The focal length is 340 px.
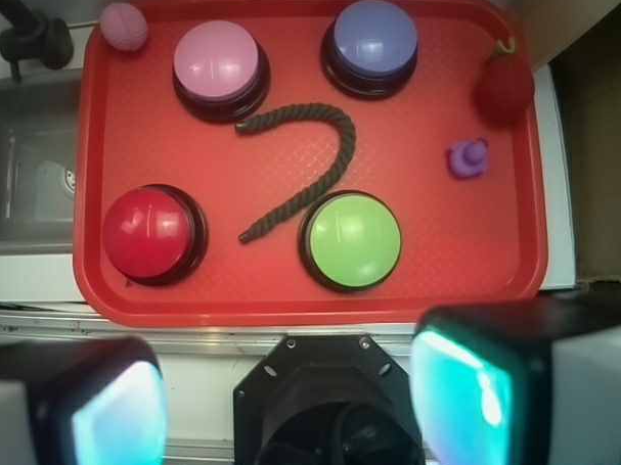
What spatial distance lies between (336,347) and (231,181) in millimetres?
168

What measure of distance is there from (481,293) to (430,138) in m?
0.149

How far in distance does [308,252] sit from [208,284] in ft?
0.303

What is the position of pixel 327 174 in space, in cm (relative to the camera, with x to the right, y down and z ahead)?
(1.5, -5.1, 29.5)

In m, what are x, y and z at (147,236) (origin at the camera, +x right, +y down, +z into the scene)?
(-0.123, 0.003, 0.249)

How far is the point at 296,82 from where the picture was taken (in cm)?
30.9

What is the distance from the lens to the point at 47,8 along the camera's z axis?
27.7cm

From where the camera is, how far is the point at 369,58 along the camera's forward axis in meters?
0.279

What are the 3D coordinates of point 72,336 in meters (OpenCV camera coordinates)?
(-0.211, 0.093, 0.277)

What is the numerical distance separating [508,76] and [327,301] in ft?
0.815

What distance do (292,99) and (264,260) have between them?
0.148 m

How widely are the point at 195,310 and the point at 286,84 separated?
21.8cm

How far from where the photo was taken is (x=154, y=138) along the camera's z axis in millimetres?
295

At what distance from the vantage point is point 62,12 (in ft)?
0.934

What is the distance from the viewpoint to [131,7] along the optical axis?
10.75 inches

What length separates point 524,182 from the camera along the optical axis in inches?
12.23

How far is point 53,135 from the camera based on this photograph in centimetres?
29.0

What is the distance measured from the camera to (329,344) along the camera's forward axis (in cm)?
27.6
